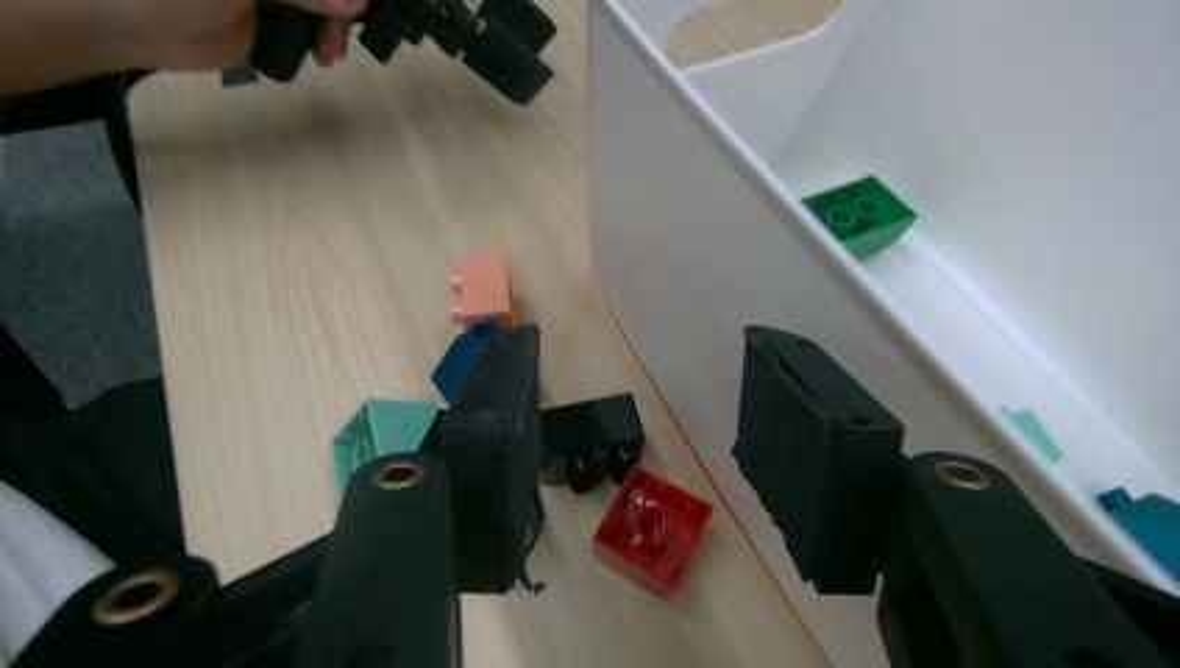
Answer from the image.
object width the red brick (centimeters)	3.2
